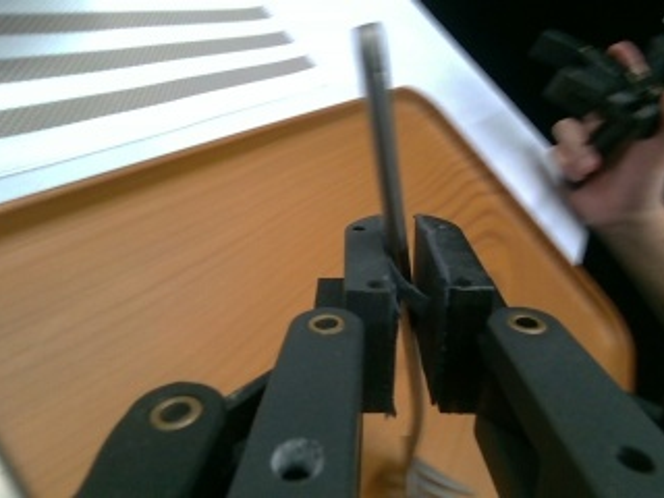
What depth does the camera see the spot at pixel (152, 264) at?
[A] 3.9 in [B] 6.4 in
B
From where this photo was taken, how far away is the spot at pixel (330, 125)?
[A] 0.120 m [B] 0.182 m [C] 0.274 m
C
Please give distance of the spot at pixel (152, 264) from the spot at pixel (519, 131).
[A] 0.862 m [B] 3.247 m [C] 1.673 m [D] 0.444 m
D
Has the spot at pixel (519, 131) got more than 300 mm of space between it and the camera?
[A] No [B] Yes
B
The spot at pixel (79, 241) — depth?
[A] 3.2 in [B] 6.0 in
B
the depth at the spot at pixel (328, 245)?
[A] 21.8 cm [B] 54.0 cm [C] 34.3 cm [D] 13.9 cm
A
